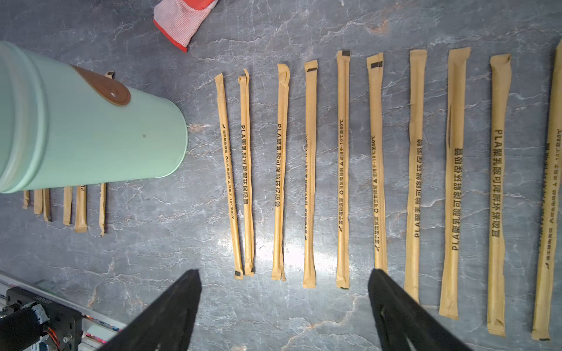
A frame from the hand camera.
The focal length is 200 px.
<question>How much should the hand move up or down, in its own frame, to line up with the pale mint-green storage container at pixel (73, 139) (millimeters)?</question>
<answer>40 mm up</answer>
<question>I need to center on the pale mint-green storage container. Shift left or right?</question>
<answer>left</answer>
<question>How far ahead, along the approach direction, is the pale mint-green storage container from the gripper fingers (millimeters)?</question>
<answer>about 82 mm</answer>
